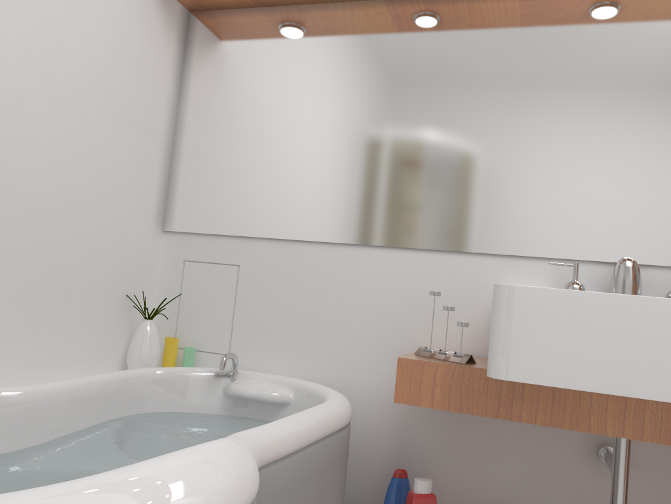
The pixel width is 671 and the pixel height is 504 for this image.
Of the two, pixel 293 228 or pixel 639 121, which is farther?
pixel 293 228

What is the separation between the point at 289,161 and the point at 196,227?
44cm

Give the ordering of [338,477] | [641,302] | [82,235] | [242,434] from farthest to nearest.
[82,235]
[338,477]
[641,302]
[242,434]

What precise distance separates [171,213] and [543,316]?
4.88 feet

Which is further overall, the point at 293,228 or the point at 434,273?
the point at 293,228

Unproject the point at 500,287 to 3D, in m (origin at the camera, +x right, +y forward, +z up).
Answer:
(0.38, 1.35, -0.08)

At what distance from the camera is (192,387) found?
1.93 meters

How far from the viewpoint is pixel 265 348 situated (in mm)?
2091

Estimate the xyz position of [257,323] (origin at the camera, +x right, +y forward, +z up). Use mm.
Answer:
(-282, 2110, -261)

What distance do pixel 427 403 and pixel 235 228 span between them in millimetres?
1004

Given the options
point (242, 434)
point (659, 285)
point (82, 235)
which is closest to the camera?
point (242, 434)

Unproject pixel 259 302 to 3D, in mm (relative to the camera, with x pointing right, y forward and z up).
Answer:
(-275, 2115, -185)

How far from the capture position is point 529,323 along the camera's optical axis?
51.7 inches

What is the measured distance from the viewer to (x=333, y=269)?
204 centimetres

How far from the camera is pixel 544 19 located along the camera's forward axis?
6.24ft

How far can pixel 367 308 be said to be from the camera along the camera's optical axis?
199 cm

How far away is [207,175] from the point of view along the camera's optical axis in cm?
223

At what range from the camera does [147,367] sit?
2.03 meters

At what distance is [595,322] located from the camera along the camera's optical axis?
1.27 m

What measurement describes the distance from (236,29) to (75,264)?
108cm

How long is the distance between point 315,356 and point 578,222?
97cm

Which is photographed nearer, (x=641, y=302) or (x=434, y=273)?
(x=641, y=302)

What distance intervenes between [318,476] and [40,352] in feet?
3.04
